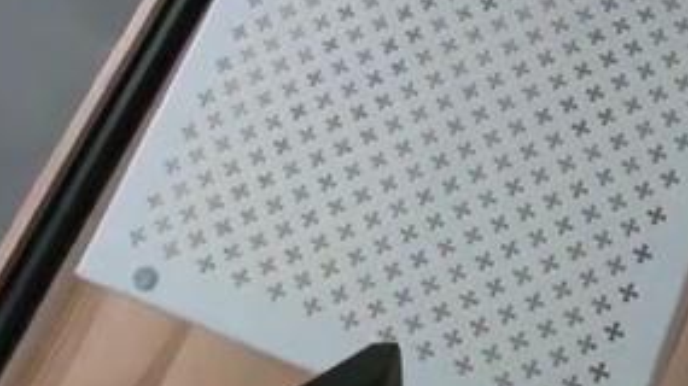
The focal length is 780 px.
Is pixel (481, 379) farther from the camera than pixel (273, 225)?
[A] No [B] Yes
A
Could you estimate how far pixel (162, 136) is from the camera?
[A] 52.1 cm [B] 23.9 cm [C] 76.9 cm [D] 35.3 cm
D
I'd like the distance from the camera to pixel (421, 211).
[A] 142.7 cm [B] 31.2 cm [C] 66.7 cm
B
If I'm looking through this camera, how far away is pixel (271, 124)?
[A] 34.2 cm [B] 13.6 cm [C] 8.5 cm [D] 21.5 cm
A
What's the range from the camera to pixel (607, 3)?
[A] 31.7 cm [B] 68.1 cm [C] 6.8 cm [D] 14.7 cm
A
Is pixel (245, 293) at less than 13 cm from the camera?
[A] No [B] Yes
A
